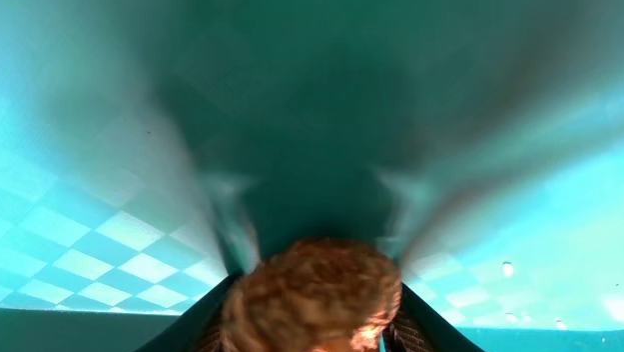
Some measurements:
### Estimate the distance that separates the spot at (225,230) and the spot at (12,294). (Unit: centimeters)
~8.3 centimeters

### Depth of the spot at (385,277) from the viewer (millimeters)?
~75 millimeters

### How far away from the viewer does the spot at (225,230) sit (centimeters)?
~8.1 centimeters

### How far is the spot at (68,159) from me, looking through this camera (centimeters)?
~6.5 centimeters

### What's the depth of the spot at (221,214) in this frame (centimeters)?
~7.7 centimeters

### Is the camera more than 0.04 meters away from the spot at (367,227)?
yes

